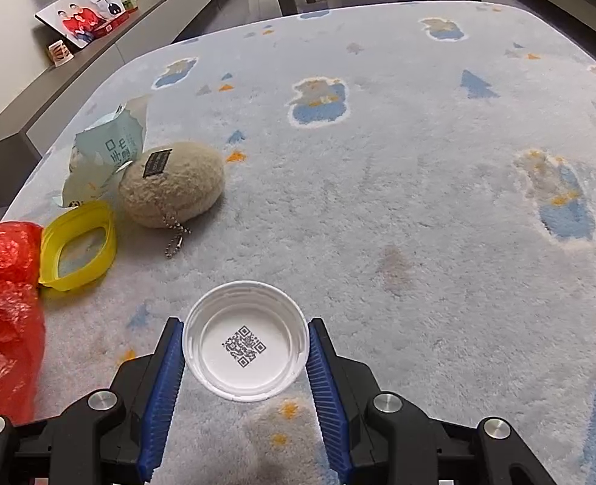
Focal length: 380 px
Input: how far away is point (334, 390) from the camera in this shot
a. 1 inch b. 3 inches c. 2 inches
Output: b
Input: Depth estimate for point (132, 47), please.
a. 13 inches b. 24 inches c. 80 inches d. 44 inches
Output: d
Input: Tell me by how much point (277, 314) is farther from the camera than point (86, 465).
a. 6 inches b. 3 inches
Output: b
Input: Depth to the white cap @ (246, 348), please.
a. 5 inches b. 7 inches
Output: a
